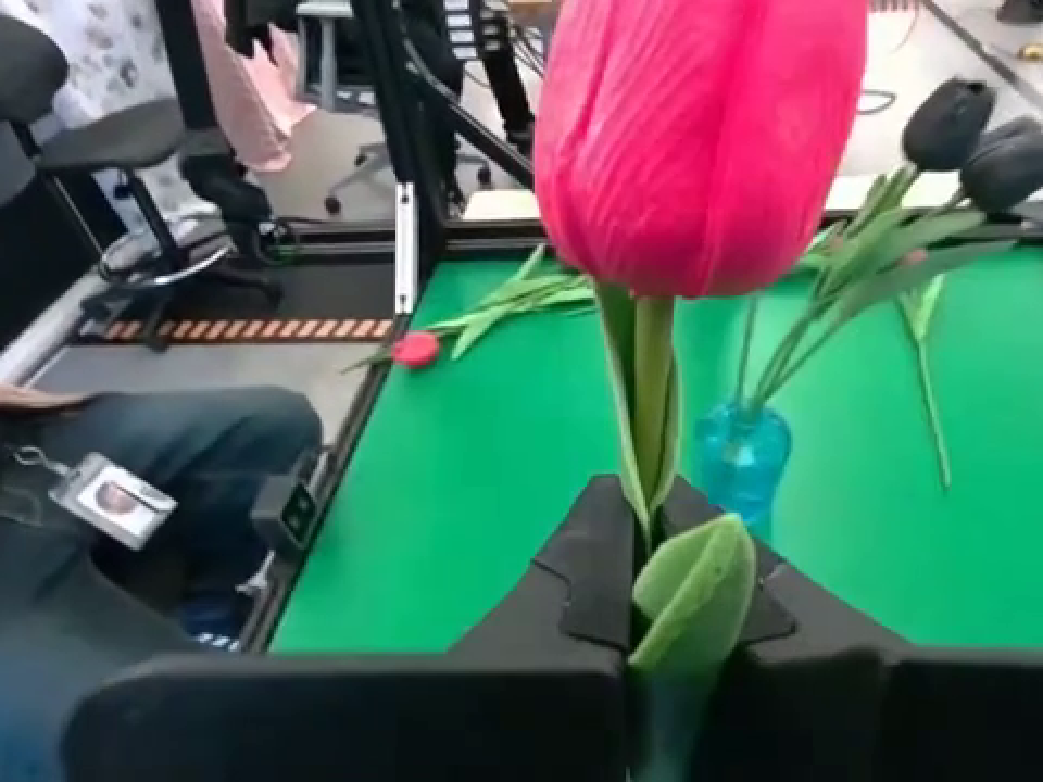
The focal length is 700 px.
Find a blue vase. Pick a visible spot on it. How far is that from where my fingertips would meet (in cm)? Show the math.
Where the fingertips would meet: at (636, 506), depth ~ 10.9 cm
Blue vase: at (739, 435), depth ~ 50.9 cm
Ahead = object depth - fingertip depth = 50.9 - 10.9 = 40.0 cm
Right of the fingertips ~ 11.4 cm
Down from the fingertips ~ 1.7 cm
Total distance = sqrt(ahead**2 + right**2 + down**2) = sqrt(40.0**2 + 11.4**2 + 1.7**2) = 41.6 cm
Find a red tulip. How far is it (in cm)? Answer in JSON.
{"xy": [702, 87], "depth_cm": 7.6}
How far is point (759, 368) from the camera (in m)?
0.695
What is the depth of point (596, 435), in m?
0.646
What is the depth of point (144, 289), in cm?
242.2
